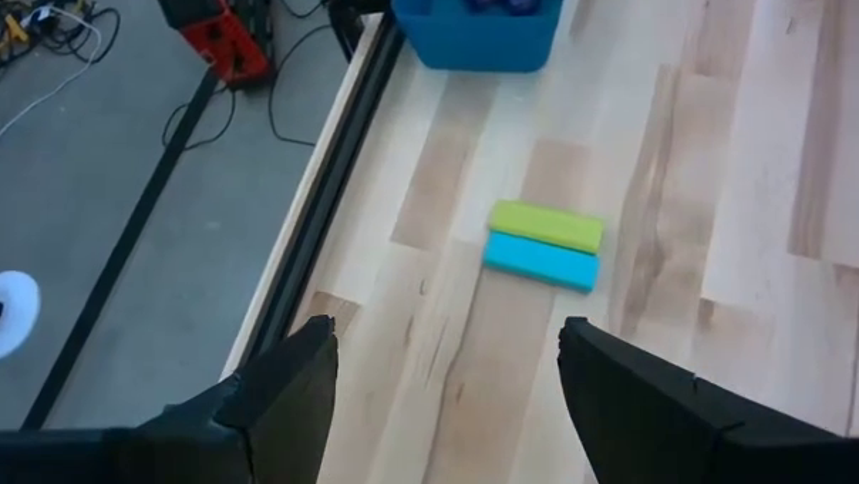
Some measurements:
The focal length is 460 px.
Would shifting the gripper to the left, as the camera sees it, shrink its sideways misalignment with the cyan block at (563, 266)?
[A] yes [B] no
B
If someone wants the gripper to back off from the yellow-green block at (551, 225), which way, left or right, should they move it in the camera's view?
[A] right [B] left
B
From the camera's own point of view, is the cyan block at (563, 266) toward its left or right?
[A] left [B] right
B
